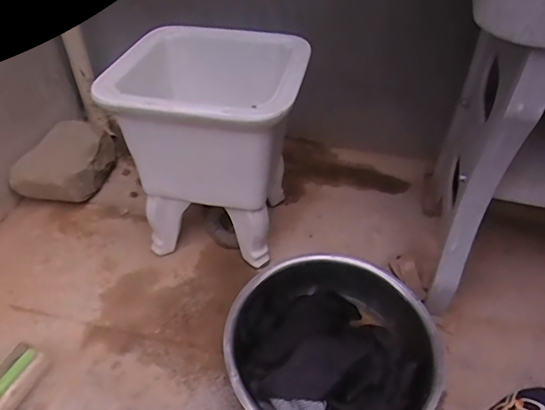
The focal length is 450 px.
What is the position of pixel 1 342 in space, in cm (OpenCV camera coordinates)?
(-50.2, 25.5, 82.7)

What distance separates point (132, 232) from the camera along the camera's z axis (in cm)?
100.1

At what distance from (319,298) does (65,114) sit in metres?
0.85

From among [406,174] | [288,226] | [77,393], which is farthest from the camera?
[406,174]

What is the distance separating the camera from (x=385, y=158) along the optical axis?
3.897ft

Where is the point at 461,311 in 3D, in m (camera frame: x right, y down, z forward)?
(0.362, 0.205, 0.855)

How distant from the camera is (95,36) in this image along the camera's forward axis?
1.14 m

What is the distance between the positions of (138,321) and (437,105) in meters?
0.83

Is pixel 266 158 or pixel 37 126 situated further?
pixel 37 126

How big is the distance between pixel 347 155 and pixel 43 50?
0.81 metres

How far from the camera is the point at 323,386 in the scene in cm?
65.0

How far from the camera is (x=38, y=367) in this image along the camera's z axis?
2.528 feet

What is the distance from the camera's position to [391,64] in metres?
1.12

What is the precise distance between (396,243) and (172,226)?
1.583 feet

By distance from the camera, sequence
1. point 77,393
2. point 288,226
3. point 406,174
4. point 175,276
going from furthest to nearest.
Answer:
point 406,174, point 288,226, point 175,276, point 77,393

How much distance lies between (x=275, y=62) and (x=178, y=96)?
22.1 centimetres

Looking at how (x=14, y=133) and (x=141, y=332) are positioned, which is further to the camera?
(x=14, y=133)

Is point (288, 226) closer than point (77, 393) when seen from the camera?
No

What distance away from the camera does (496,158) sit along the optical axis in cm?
61.1

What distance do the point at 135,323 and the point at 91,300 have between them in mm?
109

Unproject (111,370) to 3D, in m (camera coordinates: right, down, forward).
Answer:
(-0.287, 0.295, 0.795)

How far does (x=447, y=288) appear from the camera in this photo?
0.79 metres

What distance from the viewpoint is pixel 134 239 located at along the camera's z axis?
985 mm
